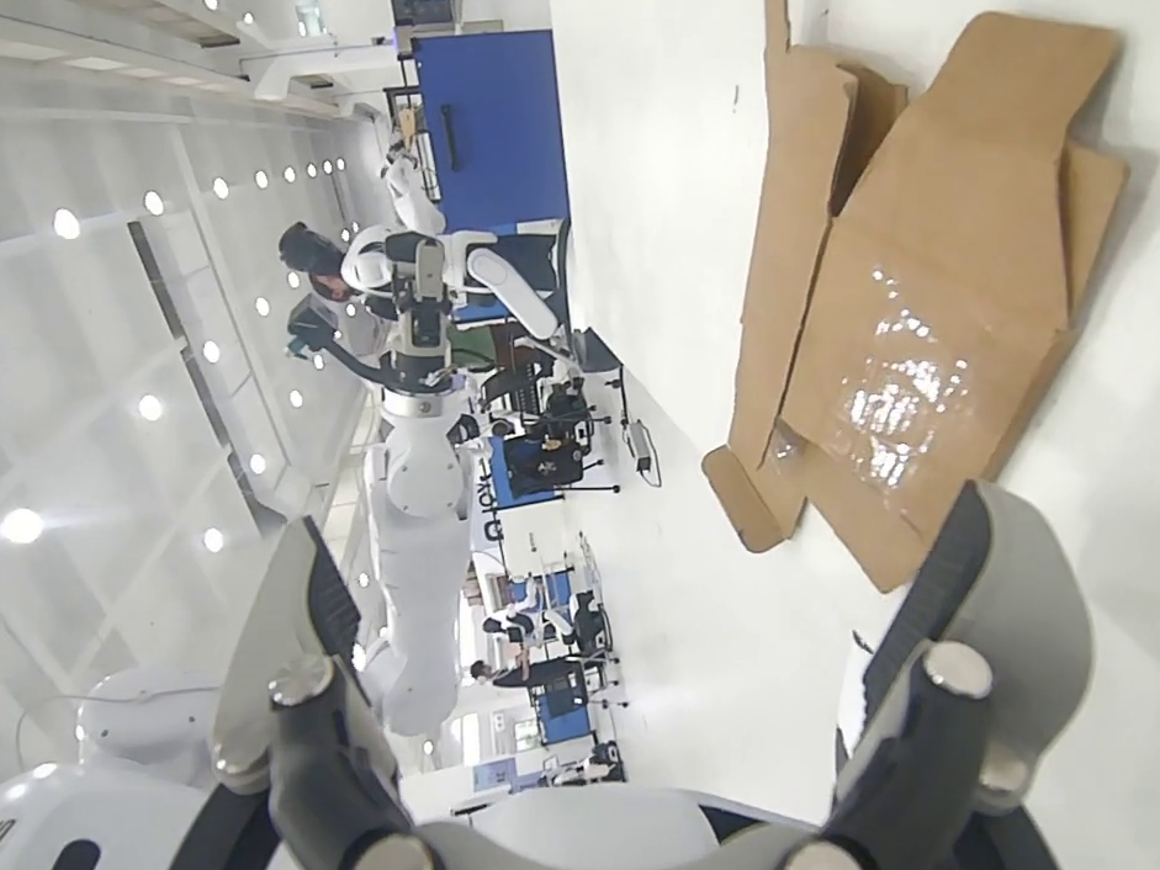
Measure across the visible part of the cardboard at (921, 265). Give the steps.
True size ≈ 16.3 cm
Edges: (880, 586), (948, 57)
Size in pixels = sqrt((948 - 880)^2 + (586 - 57)^2) = 533 px
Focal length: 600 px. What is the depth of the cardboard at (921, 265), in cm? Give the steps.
Depth = focal length * true size / size in pixels = 600 * 16.3 / 533 = 18.3 cm
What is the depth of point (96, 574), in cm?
428.2
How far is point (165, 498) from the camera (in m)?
4.940
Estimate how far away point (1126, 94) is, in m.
0.115
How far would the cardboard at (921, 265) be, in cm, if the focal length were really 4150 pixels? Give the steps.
Depth = focal length * true size / size in pixels = 4150 * 16.3 / 533 = 126.9 cm
